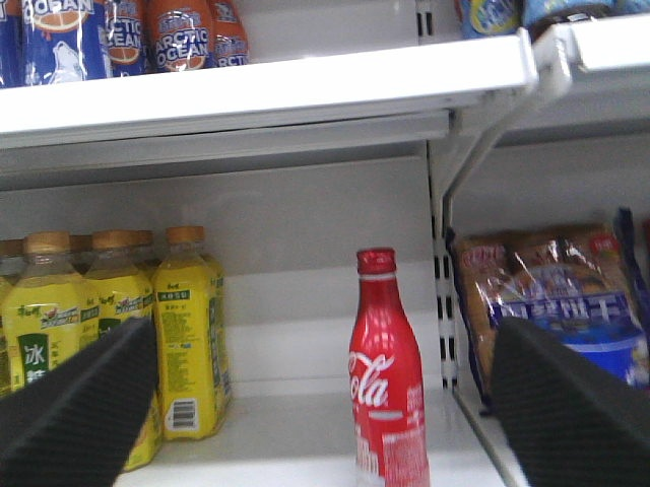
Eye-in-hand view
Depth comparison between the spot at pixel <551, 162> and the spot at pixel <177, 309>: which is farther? the spot at pixel <551, 162>
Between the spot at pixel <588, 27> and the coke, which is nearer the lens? the spot at pixel <588, 27>
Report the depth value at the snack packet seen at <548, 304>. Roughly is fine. 52 cm
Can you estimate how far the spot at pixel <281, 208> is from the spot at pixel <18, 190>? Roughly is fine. 34 cm
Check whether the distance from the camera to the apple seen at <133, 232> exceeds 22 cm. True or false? The camera can't see the apple from here.
